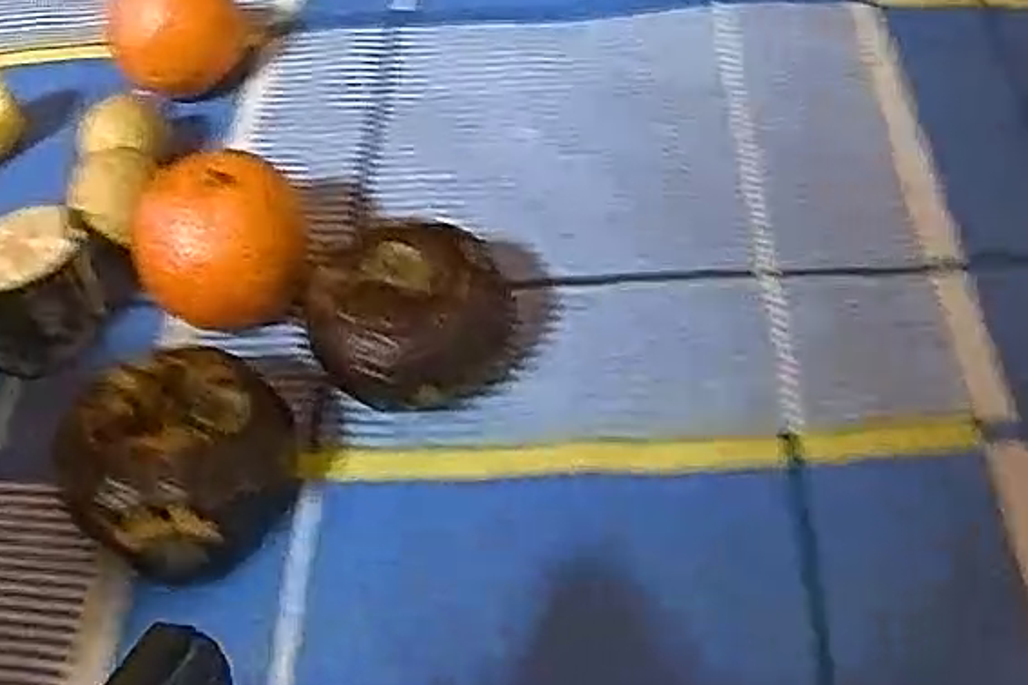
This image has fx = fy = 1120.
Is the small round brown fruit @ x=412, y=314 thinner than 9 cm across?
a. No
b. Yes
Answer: b
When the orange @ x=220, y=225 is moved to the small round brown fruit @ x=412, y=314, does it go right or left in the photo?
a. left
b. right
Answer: b
